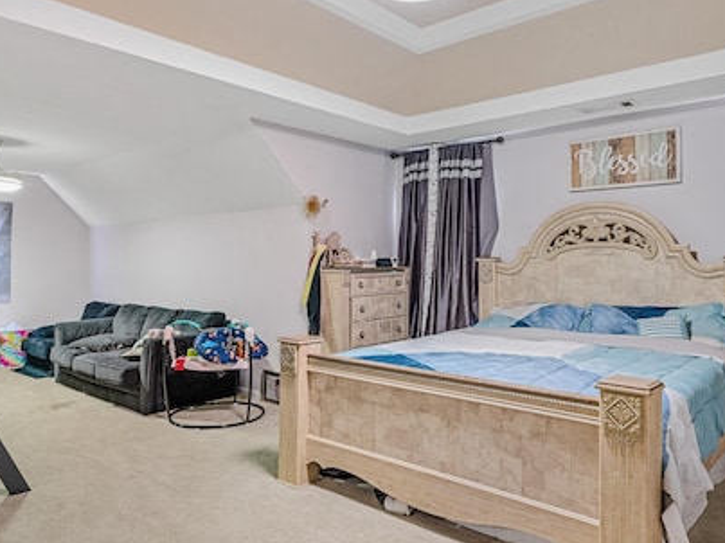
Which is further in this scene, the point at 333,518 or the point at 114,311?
the point at 114,311

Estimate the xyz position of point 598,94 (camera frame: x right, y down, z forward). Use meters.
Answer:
(1.58, -1.19, 3.66)

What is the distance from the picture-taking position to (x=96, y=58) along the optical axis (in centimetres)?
301

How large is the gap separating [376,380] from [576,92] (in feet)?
8.07

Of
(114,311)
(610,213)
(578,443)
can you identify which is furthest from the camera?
(114,311)

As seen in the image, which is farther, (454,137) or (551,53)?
(454,137)

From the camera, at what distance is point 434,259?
511 centimetres

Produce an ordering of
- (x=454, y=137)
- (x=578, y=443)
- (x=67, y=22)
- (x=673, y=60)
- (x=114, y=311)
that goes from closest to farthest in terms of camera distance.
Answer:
(x=578, y=443)
(x=67, y=22)
(x=673, y=60)
(x=454, y=137)
(x=114, y=311)

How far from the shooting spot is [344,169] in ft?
16.7

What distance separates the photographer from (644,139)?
13.1 ft

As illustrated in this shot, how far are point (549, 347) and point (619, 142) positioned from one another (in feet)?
6.00

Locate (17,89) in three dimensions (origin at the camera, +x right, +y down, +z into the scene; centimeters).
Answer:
(-218, -116, 356)

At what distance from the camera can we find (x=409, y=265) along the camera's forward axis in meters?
5.31

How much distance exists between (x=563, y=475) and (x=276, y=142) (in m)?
3.30

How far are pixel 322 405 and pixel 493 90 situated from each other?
263 cm

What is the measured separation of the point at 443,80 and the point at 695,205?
202 centimetres

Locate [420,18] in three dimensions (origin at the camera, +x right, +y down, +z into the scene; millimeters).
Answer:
(386, -1681, 3638)

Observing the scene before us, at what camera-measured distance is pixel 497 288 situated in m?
4.64

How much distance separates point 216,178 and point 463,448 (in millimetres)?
3672

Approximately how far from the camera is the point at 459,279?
4.93 metres

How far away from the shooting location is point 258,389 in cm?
523

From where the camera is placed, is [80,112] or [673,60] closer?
[673,60]

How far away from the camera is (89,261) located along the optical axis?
7663 millimetres
